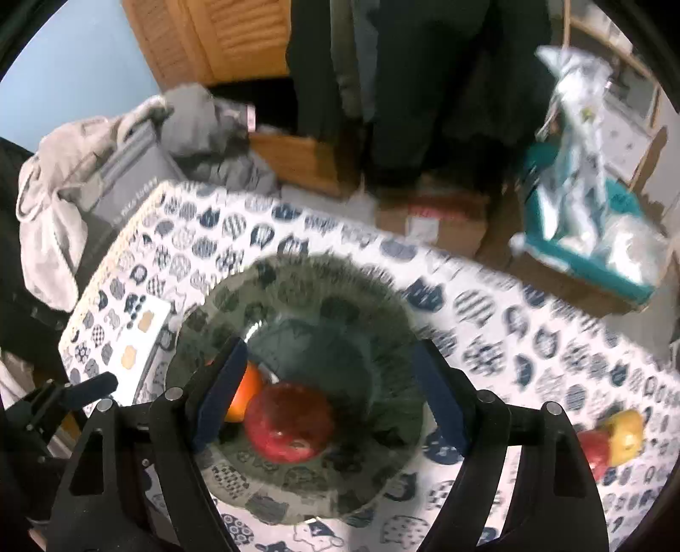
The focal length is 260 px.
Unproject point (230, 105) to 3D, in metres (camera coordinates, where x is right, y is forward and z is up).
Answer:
(-0.324, 0.688, 0.557)

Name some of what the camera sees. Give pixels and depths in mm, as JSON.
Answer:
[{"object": "red apple", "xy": [291, 423], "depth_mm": 161}]

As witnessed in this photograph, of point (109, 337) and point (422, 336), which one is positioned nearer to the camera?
point (422, 336)

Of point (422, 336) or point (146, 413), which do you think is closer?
point (146, 413)

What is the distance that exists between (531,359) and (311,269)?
255 mm

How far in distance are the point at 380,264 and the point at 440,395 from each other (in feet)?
0.652

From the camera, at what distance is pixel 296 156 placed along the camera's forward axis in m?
0.728

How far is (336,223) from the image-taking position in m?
0.301

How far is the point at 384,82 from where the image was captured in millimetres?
308

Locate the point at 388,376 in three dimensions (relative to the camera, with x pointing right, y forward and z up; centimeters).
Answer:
(5.5, 22.3, -9.3)

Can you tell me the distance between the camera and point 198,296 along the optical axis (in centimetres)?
31.0

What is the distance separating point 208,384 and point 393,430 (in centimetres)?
18.0

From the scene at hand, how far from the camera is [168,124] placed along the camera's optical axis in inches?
19.91

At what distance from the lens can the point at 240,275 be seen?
279 mm

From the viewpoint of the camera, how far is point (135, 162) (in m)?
0.360

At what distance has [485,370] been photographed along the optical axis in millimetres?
191

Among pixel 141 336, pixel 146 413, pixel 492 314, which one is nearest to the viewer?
pixel 146 413

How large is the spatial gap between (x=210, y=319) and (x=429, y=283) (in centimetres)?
23.9
